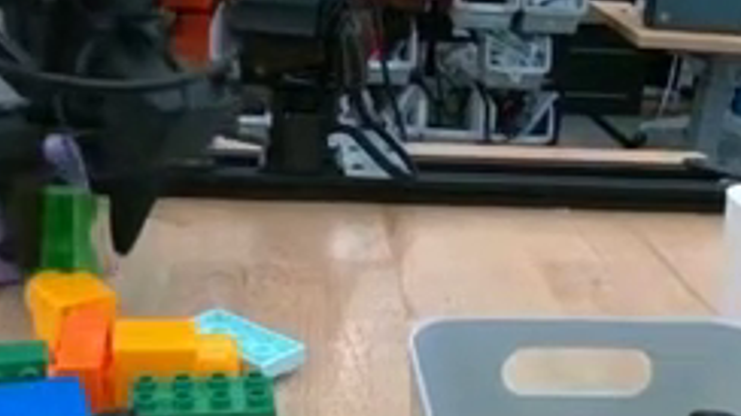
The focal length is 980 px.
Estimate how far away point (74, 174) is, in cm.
53.2
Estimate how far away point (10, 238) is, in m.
0.544
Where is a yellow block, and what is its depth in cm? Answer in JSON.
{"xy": [62, 293], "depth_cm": 47.0}
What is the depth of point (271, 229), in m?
0.677
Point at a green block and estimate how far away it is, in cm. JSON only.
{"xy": [204, 414], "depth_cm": 41.7}
